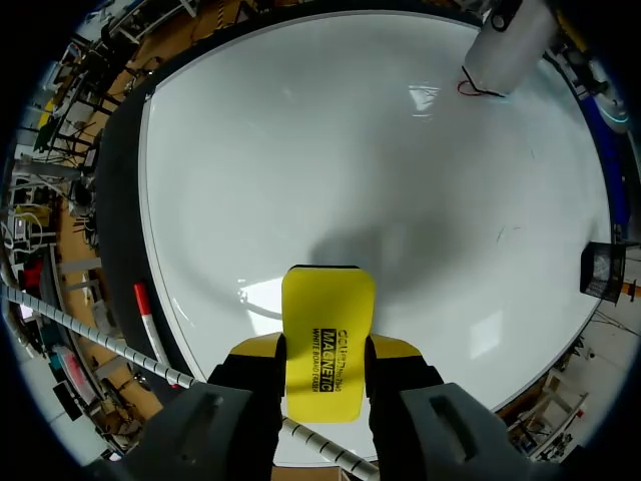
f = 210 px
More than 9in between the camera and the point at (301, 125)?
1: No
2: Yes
1
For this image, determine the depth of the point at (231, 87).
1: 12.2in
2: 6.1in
2
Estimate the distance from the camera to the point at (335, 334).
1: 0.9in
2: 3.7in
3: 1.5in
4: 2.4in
2
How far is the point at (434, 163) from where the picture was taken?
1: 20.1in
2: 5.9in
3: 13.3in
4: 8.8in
2
